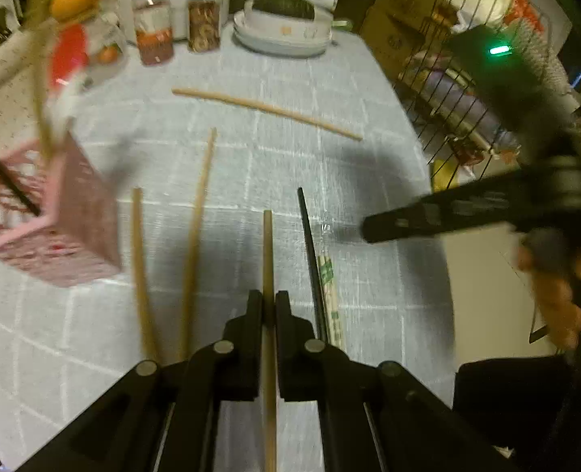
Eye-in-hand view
Between the surface at (x=334, y=372) and the surface at (x=287, y=107), the one that lies farther from the camera is the surface at (x=287, y=107).
The surface at (x=188, y=218) appears at a camera distance of 7.5 in.
With the surface at (x=253, y=331) set to zero depth, the surface at (x=127, y=65) sits at 7.1 in.
Relative to the camera, the surface at (x=303, y=424) sits at a depth of 5.7 in.
The surface at (x=229, y=287) sits 6.9 in from the camera.
